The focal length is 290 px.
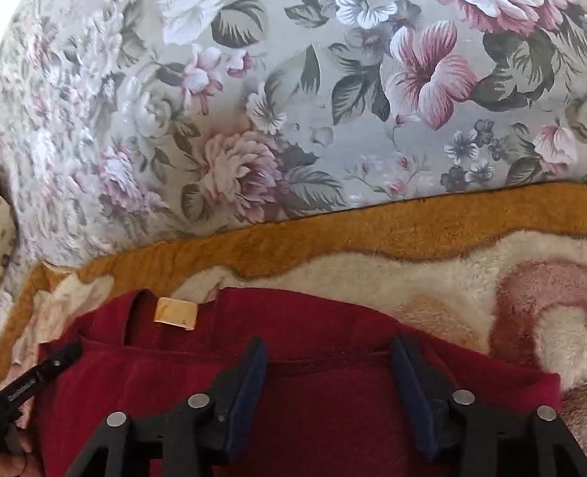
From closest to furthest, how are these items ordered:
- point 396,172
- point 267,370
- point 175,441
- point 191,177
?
1. point 175,441
2. point 267,370
3. point 396,172
4. point 191,177

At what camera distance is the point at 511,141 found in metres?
0.14

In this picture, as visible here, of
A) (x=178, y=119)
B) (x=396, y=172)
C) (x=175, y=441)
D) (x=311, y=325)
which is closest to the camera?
(x=175, y=441)

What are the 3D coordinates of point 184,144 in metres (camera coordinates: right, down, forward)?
(-0.093, -0.080, 0.225)

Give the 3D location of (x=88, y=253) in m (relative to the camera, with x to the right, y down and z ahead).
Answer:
(-0.330, 0.013, 0.384)

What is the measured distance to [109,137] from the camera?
25.4cm

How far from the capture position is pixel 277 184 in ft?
0.73

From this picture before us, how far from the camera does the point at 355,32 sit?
14.8 cm

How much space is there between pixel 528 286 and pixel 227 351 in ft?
0.53

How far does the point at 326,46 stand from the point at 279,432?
0.683 ft

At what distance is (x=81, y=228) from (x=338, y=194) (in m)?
0.38

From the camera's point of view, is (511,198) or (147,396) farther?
(511,198)

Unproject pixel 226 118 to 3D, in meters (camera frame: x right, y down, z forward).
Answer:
(-0.052, -0.091, 0.204)

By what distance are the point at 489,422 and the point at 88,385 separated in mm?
215

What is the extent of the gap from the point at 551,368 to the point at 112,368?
239mm

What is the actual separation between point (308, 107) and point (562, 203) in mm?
179

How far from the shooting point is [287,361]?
0.374ft

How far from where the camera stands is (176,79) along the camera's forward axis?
204 millimetres

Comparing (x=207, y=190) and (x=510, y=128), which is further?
(x=207, y=190)

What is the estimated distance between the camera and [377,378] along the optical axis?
9.5cm

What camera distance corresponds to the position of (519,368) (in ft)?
0.26

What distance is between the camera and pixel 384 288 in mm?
146

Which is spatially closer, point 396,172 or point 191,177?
point 396,172
